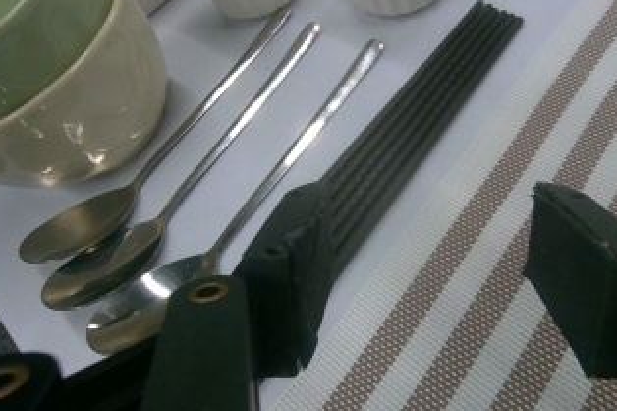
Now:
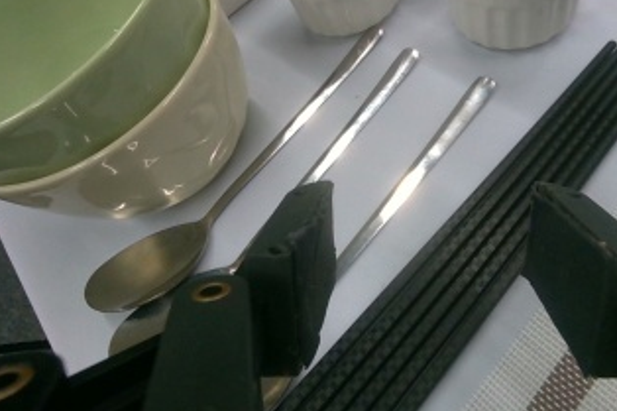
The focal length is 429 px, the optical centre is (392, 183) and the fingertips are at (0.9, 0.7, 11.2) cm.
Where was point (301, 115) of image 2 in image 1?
[219, 88]
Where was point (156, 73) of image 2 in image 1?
[62, 45]
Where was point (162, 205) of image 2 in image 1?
[90, 170]
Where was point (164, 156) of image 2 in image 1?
[84, 121]
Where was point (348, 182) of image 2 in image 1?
[257, 138]
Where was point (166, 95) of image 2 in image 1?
[73, 62]
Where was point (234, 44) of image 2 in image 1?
[145, 24]
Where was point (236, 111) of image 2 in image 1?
[154, 85]
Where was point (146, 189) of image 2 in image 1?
[70, 153]
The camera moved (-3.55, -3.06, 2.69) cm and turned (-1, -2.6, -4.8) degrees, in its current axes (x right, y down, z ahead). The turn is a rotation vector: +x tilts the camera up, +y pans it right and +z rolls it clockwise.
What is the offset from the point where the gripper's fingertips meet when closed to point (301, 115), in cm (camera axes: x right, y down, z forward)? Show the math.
In image 1: (219, 88)
Lens distortion: small
Without the rotation = (219, 88) rotated by (1, 2.6, 4.8) degrees = (249, 69)
Parallax in x = 249 - 301 = -52 px
Pixels from centre = 249 - 392 = -143 px
Depth = (focal length × move right - pixels from centre × move ahead) / parallax = (429 × (-3.55) - (-143) × 2.69) / (-52) = (-1522.95 - (-384.67)) / (-52) = -1138.28 / (-52) = 21.9 cm
Right of the camera = (x - centre x) × depth / focal length = (301 - 392) × 21.9 / 429 = -4.6 cm
Down from the camera = (y - centre y) × depth / focal length = (115 - 183) × 21.9 / 429 = -3.5 cm
Offset = (right, down, depth) - fingertips = (-4.6, -3.5, 21.9) - (0.9, 0.7, 11.2) = (-5.5, -4.2, 10.7) cm
If I closed now, would that point be between the fingertips? no
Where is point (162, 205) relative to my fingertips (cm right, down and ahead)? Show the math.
In image 1: (90, 170)
Lens distortion: small
Without the rotation = (90, 170) rotated by (1, 2.6, 4.8) degrees = (120, 139)
Parallax in y = 139 - 205 = -66 px
Pixels from centre = 139 - 183 = -44 px
Depth = (focal length × move down - pixels from centre × move ahead) / parallax = (429 × (-3.06) - (-44) × 2.69) / (-66) = (-1312.74 - (-118.36)) / (-66) = -1194.38 / (-66) = 18.1 cm
Right of the camera = (x - centre x) × depth / focal length = (162 - 392) × 18.1 / 429 = -9.7 cm
Down from the camera = (y - centre y) × depth / focal length = (205 - 183) × 18.1 / 429 = 0.9 cm
Offset = (right, down, depth) - fingertips = (-9.7, 0.9, 18.1) - (0.9, 0.7, 11.2) = (-10.6, 0.2, 6.9) cm
If I closed now, would that point be between the fingertips? no
